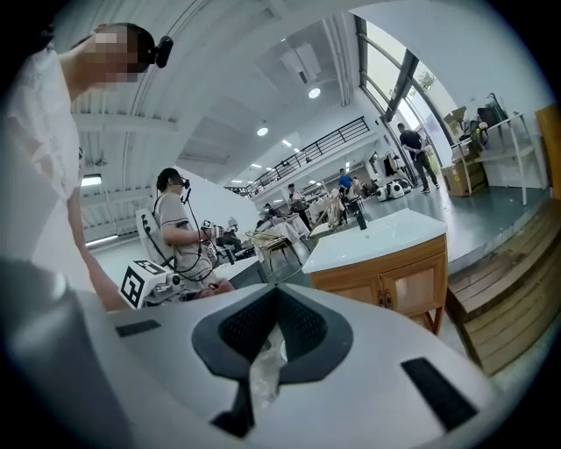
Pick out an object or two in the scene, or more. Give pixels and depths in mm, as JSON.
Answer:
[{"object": "cabinet", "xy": [395, 285], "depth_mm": 403}]

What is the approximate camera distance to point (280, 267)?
2279mm

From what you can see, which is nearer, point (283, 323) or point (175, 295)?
point (283, 323)

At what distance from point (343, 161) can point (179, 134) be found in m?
6.442

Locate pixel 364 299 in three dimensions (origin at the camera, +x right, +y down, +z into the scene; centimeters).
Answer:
(38.0, 34.7, 47.7)

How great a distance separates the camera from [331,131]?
5414mm

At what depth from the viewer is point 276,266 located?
7.722ft

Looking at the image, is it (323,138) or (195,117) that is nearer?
(195,117)

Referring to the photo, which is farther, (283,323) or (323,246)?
(323,246)

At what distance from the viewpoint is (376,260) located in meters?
0.434

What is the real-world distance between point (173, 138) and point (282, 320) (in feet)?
8.051

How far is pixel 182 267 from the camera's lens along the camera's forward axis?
2.631ft

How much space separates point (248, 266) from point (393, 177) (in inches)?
220.44

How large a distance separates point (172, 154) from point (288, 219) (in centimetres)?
220.6

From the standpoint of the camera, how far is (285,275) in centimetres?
188.4

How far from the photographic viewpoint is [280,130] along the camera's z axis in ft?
18.261

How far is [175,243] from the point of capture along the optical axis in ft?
2.632

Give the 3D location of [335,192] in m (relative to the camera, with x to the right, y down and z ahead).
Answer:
(0.505, -0.258, 1.113)
